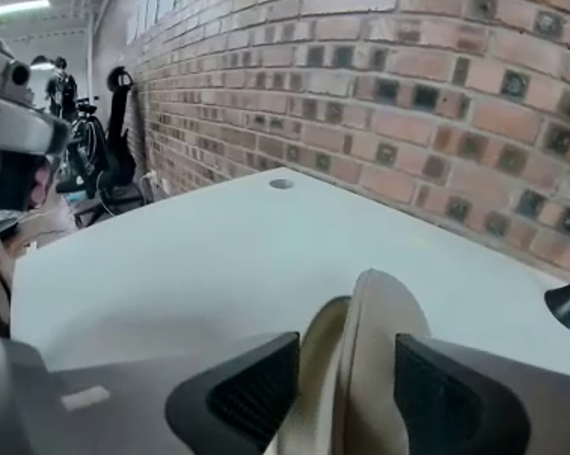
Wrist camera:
Measured from the camera, the spot at (207, 116) is 82.0 centimetres away.
The distance between the lens and the spot at (492, 321) is 19.0 centimetres.
Along the camera's viewing axis, the spot at (234, 308) is 24.4 centimetres out.
The spot at (213, 302) is at a depth of 25.0 centimetres.
The estimated depth of the spot at (502, 157) from the camera is 24.6 centimetres.
In camera coordinates, the spot at (255, 145) has a depth of 67.2 centimetres.
The depth of the spot at (436, 82) is 28.4 centimetres.
